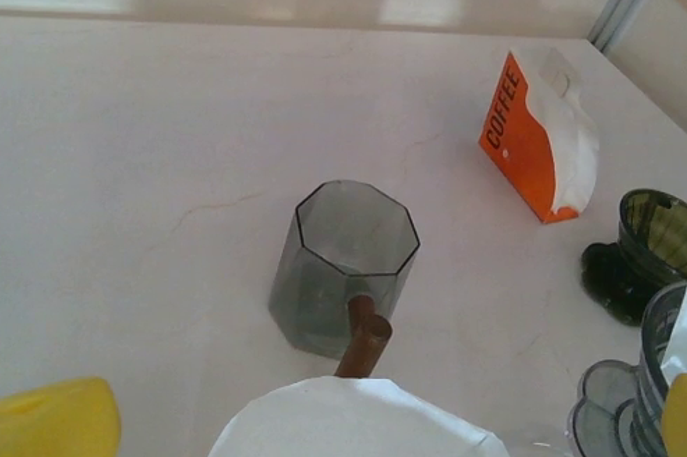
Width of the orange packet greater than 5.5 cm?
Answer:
yes
